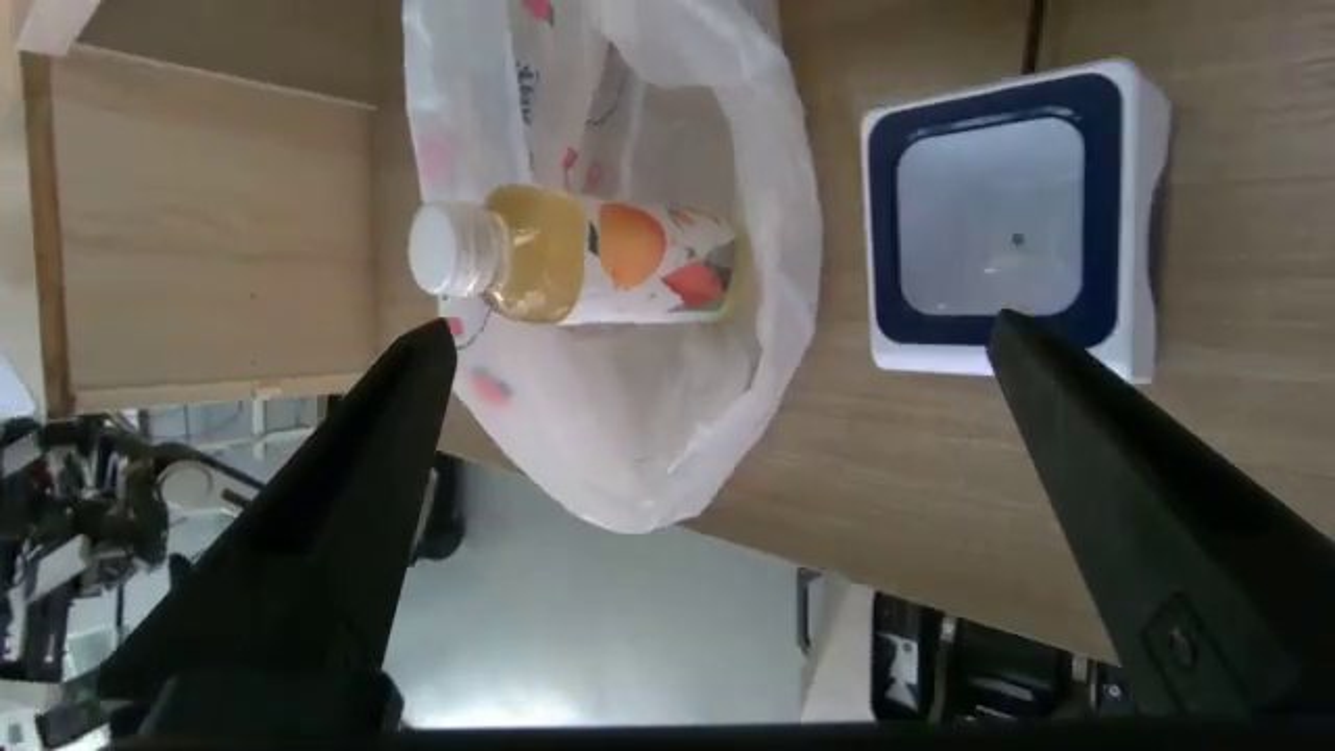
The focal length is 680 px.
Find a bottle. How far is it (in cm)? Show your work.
Pixel: (572, 259)
Endpoints: (563, 325), (582, 197)
Span in the image = sqrt((582 - 563)**2 + (325 - 197)**2) = 129 px
True span ~ 5.9 cm
Depth = focal length * true span / span in the image = 680 * 5.9 / 129 = 31.1 cm
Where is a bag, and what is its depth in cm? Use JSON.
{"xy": [618, 101], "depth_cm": 40.7}
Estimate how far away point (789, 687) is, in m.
1.266
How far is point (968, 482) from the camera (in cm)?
29.8
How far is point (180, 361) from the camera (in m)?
0.599
